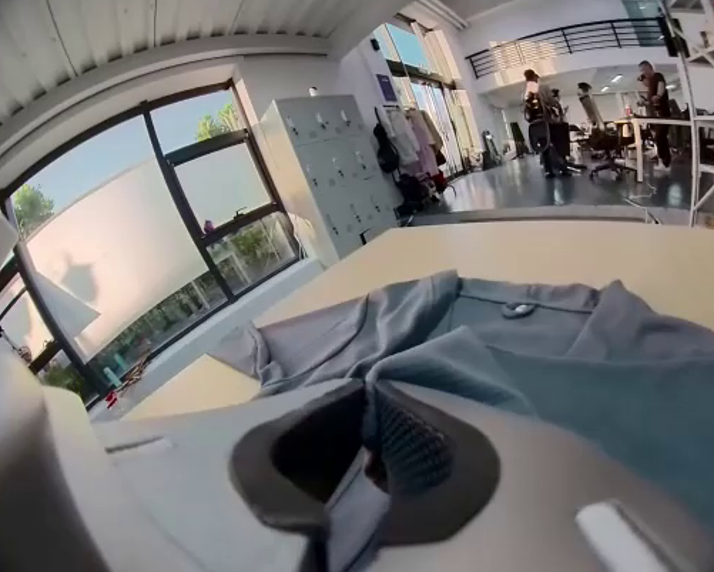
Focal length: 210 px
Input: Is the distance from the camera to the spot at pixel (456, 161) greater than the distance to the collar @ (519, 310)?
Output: yes
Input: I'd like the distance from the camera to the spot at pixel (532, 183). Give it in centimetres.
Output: 237.9
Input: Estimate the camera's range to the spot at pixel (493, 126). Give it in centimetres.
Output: 438.5
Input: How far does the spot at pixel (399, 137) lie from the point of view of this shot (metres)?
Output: 2.348
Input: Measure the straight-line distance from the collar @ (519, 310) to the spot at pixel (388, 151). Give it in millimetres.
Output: 2776
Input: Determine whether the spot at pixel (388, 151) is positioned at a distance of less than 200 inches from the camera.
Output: yes
